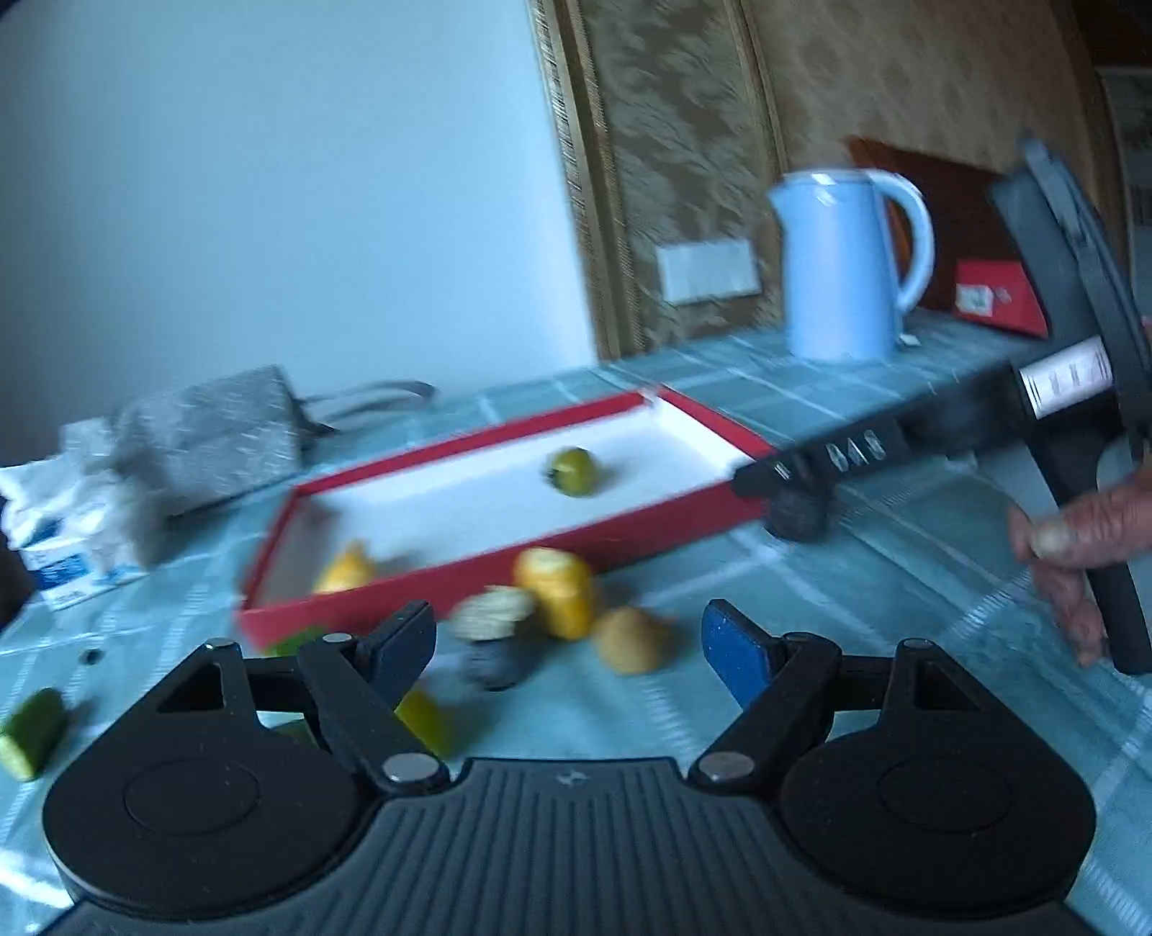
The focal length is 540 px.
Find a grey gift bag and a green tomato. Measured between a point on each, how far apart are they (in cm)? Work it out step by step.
Grey gift bag: at (217, 440), depth ~ 47.4 cm
Green tomato: at (574, 472), depth ~ 35.3 cm
Gap across the image ~ 37.1 cm
Depth gap = 47.4 - 35.3 = 12.1 cm
Total distance = sqrt(gap across the image**2 + depth gap**2) = sqrt(37.1**2 + 12.1**2) = 39.0 cm
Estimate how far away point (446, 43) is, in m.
0.630
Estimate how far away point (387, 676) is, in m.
0.105
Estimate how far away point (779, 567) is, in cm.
26.1
